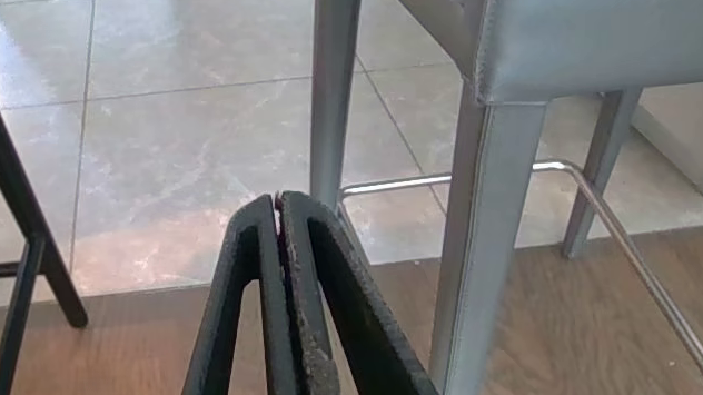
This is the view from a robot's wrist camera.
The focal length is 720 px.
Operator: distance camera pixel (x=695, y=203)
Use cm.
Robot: It's about 127 cm away.
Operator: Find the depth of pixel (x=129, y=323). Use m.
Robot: It's about 1.00 m away.
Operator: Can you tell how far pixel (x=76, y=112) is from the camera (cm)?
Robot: Close to 146 cm.
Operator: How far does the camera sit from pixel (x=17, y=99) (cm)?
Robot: Maybe 150 cm.
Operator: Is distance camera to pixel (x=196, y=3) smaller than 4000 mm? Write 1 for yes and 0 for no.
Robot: 1
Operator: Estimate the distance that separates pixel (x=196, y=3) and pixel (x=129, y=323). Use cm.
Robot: About 116 cm apart.
